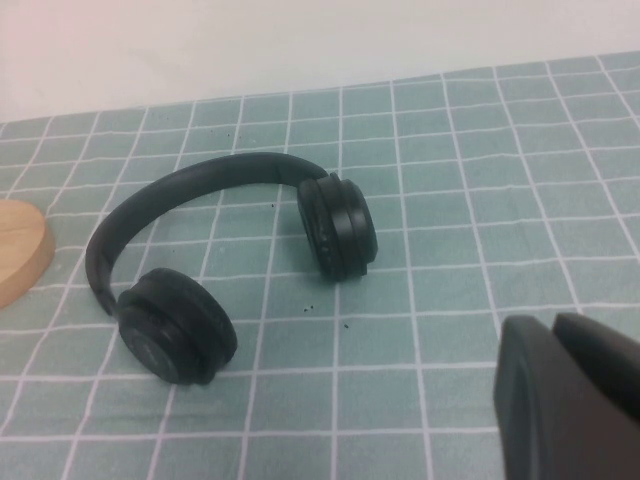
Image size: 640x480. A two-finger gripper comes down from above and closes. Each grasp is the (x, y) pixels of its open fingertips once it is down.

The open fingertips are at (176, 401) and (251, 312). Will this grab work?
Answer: No

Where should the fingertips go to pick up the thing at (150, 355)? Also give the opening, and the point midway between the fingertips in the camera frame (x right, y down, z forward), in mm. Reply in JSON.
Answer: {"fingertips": [[135, 371], [215, 293]], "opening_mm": 66, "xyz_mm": [-78, 48, 350]}

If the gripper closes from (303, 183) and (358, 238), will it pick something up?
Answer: No

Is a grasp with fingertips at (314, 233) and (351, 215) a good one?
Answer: No

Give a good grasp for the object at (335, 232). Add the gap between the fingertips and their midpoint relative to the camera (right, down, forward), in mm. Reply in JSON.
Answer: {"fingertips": [[292, 244], [383, 218]], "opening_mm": 62, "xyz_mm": [17, -10, 393]}

